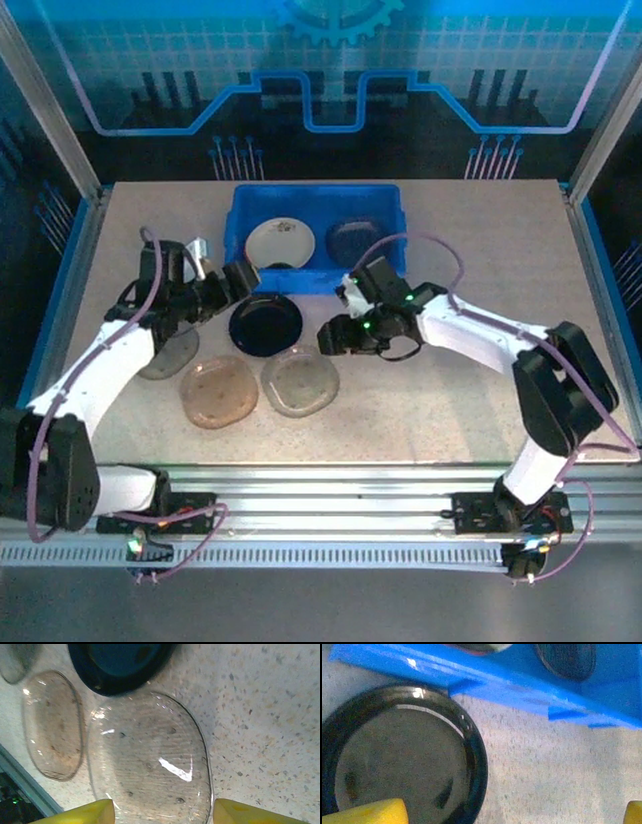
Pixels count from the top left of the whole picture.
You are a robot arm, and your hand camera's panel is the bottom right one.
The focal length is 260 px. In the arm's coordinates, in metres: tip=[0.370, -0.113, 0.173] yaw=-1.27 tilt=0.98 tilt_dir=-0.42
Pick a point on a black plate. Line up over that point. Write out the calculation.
Black plate: at (390, 772)
Spot straight below the gripper: (374, 790)
Gap right in the image ~ 0.011 m
Gap up in the image ~ 0.014 m
Image right, in the arm's axes = (cos(yaw), sin(yaw)) = (cos(-1.27), sin(-1.27)) = (0.296, -0.955)
Image up, in the arm's axes = (-sin(yaw), cos(yaw)) = (0.955, 0.296)
Move = gap right * image right + gap up * image up = 0.011 * (0.296, -0.955) + 0.014 * (0.955, 0.296) = (0.017, -0.006) m
Goal = tip + move = (0.370, -0.113) + (0.017, -0.006) = (0.387, -0.119) m
Distance to move = sqrt(0.017**2 + (-0.006)**2) = 0.018 m
Lined up to begin with (within 0.02 m)? 0.018 < 0.02, so yes
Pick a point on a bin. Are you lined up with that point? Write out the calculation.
Bin: at (498, 681)
Spot straight below the gripper: (374, 790)
Gap right in the image ~ 0.046 m
Gap up in the image ~ 0.077 m
Image right, in the arm's axes = (cos(yaw), sin(yaw)) = (cos(-1.27), sin(-1.27)) = (0.296, -0.955)
Image up, in the arm's axes = (-sin(yaw), cos(yaw)) = (0.955, 0.296)
Move = gap right * image right + gap up * image up = 0.046 * (0.296, -0.955) + 0.077 * (0.955, 0.296) = (0.087, -0.021) m
Goal = tip + move = (0.370, -0.113) + (0.087, -0.021) = (0.457, -0.134) m
Distance to move = sqrt(0.087**2 + (-0.021)**2) = 0.089 m
Lined up (within 0.02 m)? 0.089 >= 0.02, so no
